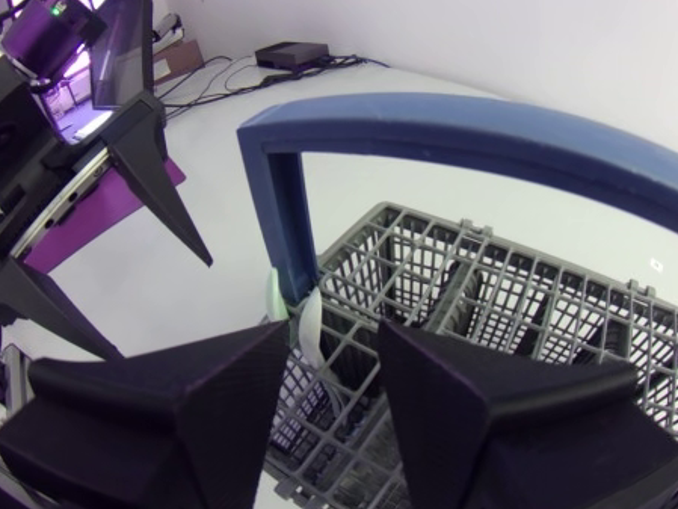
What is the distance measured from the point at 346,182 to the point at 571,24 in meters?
0.47

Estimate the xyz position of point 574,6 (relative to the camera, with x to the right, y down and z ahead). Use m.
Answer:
(0.386, -0.395, 0.345)

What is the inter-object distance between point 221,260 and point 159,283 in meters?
0.08

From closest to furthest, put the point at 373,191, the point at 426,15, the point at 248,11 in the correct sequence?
the point at 373,191 → the point at 426,15 → the point at 248,11

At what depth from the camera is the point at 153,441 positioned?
35mm

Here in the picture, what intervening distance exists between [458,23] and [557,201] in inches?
17.63

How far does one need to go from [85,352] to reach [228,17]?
1511 mm

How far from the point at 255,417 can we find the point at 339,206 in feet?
1.10

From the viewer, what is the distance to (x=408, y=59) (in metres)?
0.71

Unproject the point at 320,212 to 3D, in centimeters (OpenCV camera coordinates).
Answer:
(-2.1, -4.8, 39.0)

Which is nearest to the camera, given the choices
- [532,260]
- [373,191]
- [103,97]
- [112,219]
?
[532,260]

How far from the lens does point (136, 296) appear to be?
1.103 feet

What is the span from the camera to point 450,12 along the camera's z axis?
542 millimetres

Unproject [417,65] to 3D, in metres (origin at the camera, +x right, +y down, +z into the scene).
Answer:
(0.185, -0.441, 0.704)

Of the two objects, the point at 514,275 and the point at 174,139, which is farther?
the point at 174,139

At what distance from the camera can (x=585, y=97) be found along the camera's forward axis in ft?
1.44

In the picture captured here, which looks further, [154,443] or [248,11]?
[248,11]

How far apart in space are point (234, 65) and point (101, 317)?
1037 mm

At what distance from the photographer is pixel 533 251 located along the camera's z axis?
152 mm

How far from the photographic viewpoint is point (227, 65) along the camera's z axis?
3.528ft

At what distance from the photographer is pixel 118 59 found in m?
0.66

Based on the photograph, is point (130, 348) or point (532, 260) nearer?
point (532, 260)

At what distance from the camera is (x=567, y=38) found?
0.40 metres
